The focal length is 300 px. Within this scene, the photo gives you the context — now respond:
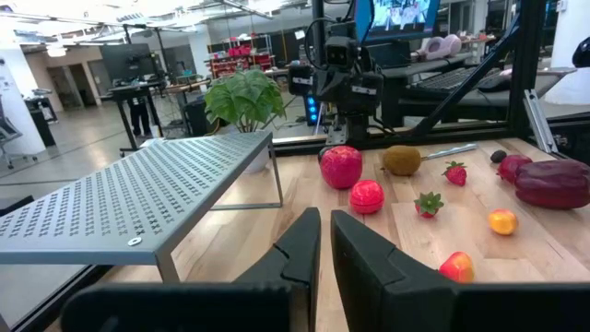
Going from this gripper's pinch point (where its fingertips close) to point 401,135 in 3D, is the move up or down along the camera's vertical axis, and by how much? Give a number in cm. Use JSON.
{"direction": "up", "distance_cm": 8.6}

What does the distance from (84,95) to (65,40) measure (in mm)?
714

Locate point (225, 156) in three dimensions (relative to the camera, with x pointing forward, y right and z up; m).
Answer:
(0.322, -0.078, 0.013)

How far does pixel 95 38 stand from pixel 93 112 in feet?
3.653

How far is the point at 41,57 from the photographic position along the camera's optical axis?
396.6 centimetres

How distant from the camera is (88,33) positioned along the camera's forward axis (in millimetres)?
3857

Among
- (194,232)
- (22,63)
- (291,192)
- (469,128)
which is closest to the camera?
(194,232)

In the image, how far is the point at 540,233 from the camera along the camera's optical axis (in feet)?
1.009

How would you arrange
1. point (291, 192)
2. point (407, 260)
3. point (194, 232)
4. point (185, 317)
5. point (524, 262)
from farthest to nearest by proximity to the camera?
point (291, 192) → point (194, 232) → point (524, 262) → point (407, 260) → point (185, 317)

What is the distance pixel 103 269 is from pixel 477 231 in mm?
451

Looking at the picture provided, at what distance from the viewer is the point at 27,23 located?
375.2 cm

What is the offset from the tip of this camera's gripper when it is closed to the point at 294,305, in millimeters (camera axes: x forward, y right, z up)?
(-72, -10, 2)

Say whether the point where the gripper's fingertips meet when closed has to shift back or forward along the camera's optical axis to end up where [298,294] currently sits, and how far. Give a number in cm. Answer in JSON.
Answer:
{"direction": "back", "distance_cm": 6.8}

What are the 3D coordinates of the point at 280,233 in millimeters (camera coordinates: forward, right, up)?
(382, -21, -83)

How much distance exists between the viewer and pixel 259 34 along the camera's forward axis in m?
3.600

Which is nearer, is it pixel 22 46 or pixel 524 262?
pixel 524 262

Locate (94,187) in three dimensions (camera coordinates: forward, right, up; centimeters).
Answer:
(29.3, -20.1, -1.9)

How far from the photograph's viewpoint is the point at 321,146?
59.8 centimetres

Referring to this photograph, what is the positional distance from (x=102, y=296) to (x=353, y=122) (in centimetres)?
55.0

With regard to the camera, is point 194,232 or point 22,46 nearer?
point 194,232

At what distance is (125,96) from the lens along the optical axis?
3103 millimetres

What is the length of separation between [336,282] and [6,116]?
4.612 m

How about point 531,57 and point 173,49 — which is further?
point 173,49

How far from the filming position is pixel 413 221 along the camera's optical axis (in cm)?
35.9

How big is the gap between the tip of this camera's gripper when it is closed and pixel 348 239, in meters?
0.028

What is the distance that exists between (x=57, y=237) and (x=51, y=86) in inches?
201.86

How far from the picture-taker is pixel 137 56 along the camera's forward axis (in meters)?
3.277
